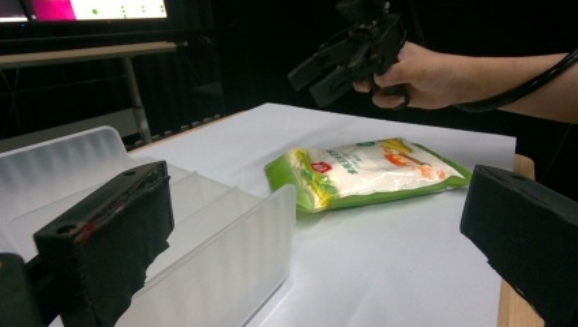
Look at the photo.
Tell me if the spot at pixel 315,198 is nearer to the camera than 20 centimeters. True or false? false
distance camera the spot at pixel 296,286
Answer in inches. about 8.9 inches
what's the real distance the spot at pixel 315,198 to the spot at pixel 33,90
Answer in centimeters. about 195.7 centimeters
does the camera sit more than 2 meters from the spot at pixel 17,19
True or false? false
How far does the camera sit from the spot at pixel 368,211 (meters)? about 0.311 meters
